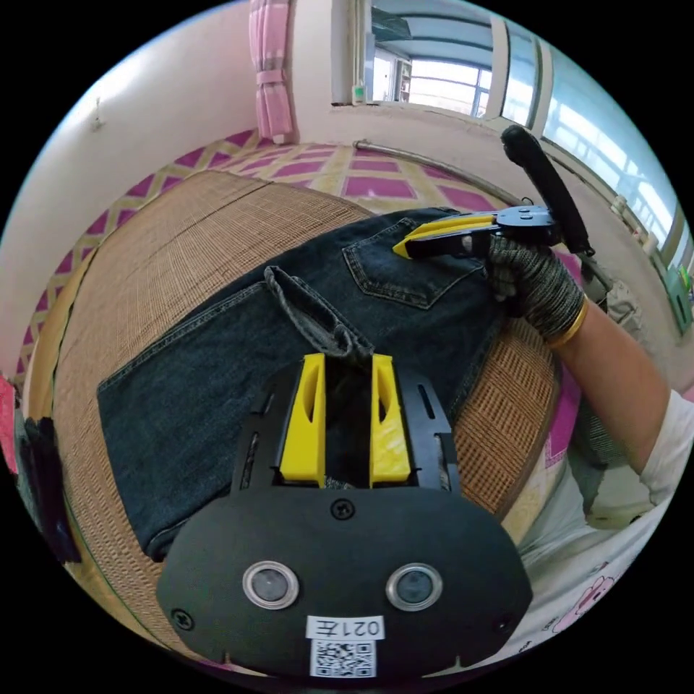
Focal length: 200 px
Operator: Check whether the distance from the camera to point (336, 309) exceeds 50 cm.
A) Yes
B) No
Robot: B
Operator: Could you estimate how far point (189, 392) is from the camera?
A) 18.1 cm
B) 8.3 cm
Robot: A
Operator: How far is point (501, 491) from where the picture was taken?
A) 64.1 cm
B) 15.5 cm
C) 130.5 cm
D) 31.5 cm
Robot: B
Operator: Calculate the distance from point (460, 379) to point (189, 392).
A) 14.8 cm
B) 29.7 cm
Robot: B
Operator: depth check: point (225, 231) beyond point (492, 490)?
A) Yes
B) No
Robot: A
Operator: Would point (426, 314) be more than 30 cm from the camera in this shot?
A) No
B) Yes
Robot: A
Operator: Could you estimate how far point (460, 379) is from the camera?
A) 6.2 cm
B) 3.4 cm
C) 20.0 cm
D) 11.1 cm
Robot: C
